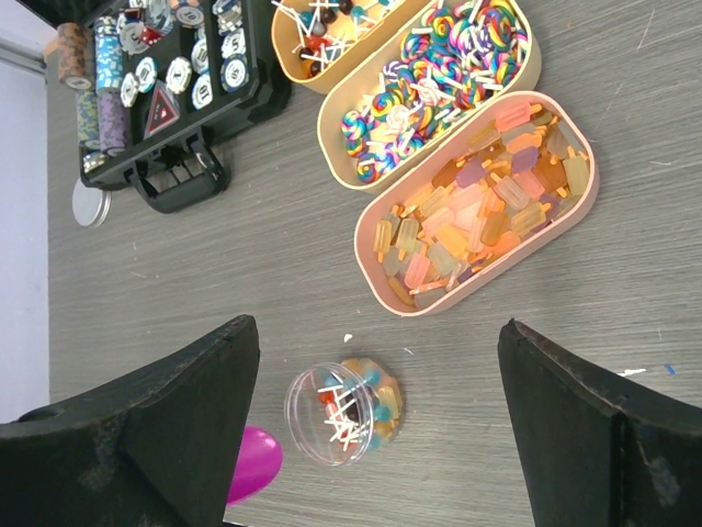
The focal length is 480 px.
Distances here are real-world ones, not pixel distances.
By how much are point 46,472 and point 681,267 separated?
0.346 metres

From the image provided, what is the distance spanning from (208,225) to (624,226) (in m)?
0.440

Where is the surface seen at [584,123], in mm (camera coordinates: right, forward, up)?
(171, 335, 102)

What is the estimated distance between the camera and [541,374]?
10.5cm

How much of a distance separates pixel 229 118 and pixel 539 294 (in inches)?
14.02

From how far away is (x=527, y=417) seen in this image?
0.381 ft

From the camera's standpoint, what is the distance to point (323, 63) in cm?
45.1

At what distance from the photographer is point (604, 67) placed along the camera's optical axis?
328 millimetres

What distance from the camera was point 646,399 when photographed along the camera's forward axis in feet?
0.259

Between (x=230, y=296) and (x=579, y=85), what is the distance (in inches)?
15.88

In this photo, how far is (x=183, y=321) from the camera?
591 mm

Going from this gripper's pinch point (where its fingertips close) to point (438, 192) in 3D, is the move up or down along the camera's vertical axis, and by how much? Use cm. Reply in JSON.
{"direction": "up", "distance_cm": 7.8}

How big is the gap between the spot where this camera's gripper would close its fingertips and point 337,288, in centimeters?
30.9

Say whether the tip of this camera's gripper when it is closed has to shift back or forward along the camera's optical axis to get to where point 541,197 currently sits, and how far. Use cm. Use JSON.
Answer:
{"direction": "forward", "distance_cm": 18.0}

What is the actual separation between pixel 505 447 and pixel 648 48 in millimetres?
306

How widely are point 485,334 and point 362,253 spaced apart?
0.390 feet

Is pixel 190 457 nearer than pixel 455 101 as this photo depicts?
Yes

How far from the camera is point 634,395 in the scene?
8.1 centimetres

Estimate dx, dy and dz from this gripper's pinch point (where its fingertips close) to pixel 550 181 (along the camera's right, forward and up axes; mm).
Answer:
(131, 174, 77)

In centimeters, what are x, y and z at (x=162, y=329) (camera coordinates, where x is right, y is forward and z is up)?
(-23.5, 61.3, -8.4)

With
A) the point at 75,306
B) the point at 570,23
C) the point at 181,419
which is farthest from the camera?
the point at 75,306

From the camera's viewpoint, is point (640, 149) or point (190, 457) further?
point (640, 149)

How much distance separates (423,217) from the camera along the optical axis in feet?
1.291

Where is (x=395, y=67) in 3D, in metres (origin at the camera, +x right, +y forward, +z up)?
(0.038, 0.402, 0.166)

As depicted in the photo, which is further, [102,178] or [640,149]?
[102,178]

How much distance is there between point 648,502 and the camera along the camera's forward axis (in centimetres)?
6.2

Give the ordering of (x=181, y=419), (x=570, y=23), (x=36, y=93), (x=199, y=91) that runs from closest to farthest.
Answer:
(x=181, y=419) → (x=570, y=23) → (x=199, y=91) → (x=36, y=93)
